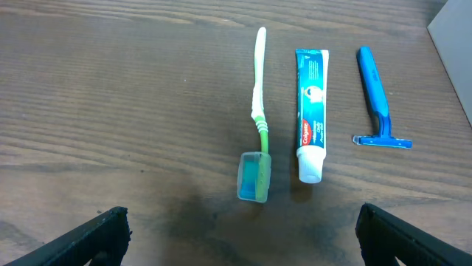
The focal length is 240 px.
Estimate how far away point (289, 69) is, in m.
0.242
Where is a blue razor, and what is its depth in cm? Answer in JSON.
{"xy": [382, 140], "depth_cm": 19.3}
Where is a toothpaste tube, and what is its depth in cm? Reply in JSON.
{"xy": [312, 58], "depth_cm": 23.3}
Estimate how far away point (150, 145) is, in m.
0.204
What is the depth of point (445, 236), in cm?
16.6
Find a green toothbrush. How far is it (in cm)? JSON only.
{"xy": [256, 161], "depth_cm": 18.2}
